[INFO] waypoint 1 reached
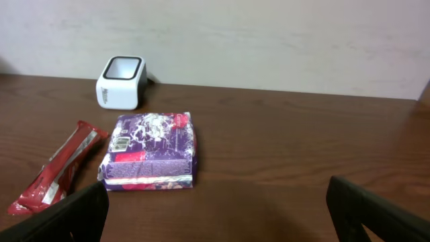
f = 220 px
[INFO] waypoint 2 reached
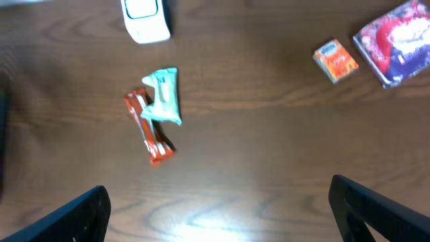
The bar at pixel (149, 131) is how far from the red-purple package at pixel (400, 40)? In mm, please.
Approximately 505 mm
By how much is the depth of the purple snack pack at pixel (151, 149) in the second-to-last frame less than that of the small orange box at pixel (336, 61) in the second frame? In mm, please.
153 mm
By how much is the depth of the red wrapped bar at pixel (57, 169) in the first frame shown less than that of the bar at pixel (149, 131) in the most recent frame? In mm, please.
184 mm
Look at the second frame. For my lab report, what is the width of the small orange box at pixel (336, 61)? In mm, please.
Approximately 78 mm
